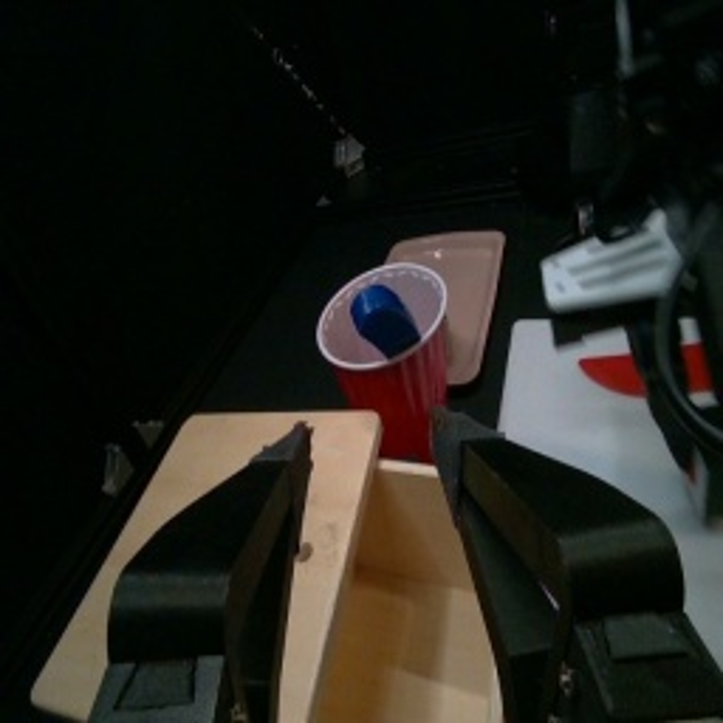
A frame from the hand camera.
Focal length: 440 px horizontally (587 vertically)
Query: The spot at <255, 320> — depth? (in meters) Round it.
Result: 0.59 m.
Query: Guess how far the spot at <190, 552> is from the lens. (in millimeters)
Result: 78 mm.
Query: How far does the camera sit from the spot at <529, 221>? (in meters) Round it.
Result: 0.52 m.
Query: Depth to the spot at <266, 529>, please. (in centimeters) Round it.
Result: 9 cm.
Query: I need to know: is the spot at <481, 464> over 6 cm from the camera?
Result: Yes.
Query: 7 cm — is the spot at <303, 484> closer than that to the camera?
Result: No.
